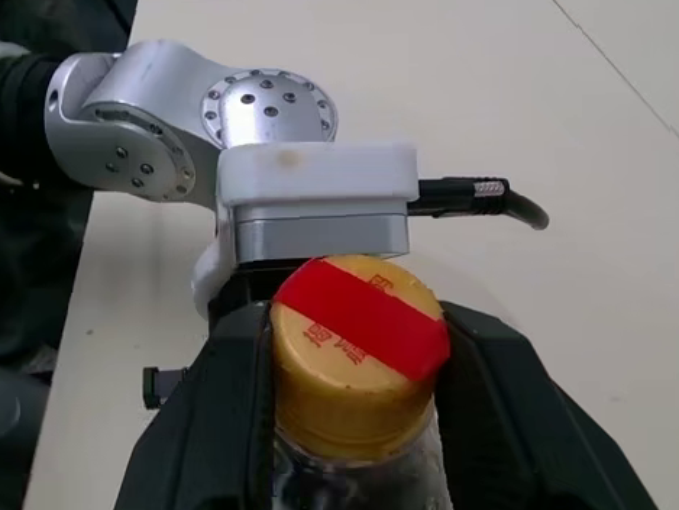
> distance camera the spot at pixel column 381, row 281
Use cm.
Looks like 9.3 cm.
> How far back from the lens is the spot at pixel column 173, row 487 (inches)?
Roughly 2.3 in from the viewpoint.
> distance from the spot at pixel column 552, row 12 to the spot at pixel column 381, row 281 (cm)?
That's roughly 47.2 cm.
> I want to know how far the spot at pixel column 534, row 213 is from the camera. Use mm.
The depth is 167 mm.
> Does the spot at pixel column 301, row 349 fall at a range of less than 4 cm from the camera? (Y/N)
N
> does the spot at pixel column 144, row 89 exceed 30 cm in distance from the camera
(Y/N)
N
